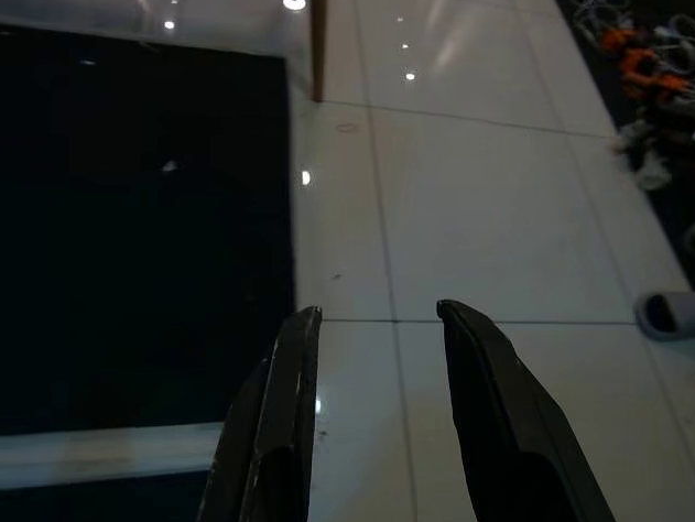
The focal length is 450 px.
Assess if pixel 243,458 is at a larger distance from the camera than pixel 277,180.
no
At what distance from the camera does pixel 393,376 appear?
Around 0.794 metres.
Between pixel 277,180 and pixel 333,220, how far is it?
Straight line: 0.149 metres.
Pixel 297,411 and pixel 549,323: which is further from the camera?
My answer is pixel 549,323.
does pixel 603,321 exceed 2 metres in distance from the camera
no
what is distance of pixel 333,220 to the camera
That's 0.937 metres.
